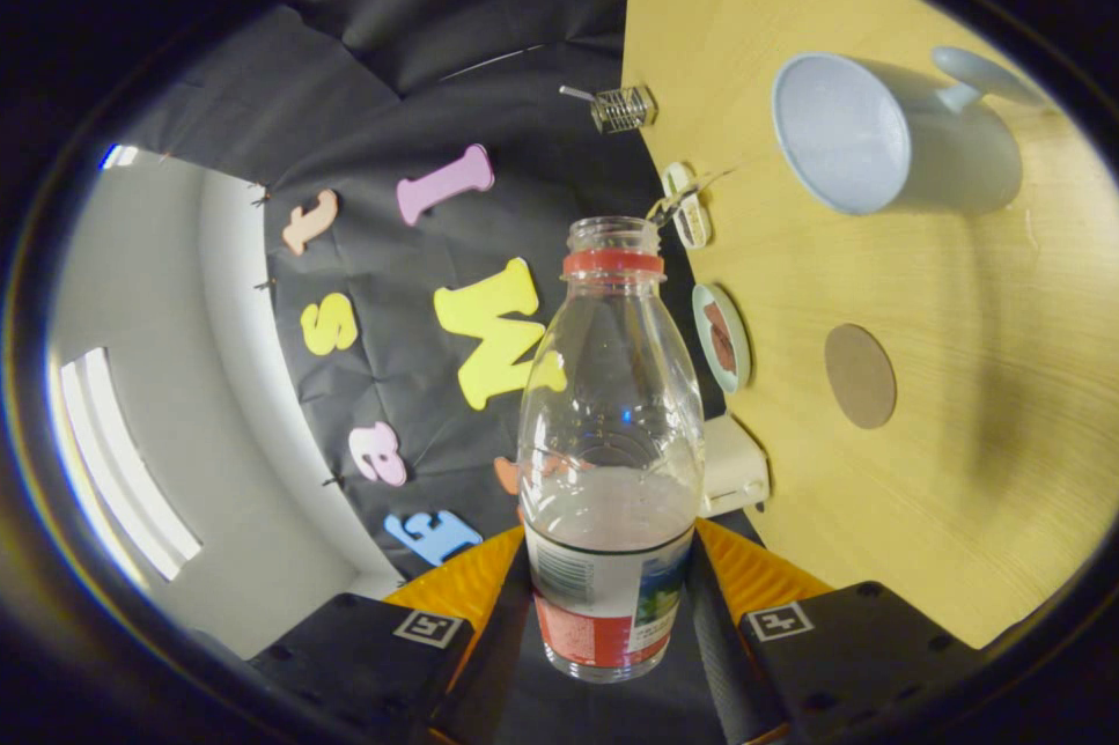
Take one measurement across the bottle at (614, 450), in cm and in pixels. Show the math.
True size ~ 5.4 cm
Endpoints: (518, 450), (702, 450)
Size in pixels = 702 - 518 = 184 px
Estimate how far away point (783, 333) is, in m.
0.45
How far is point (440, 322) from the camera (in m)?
0.92
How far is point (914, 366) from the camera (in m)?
0.23
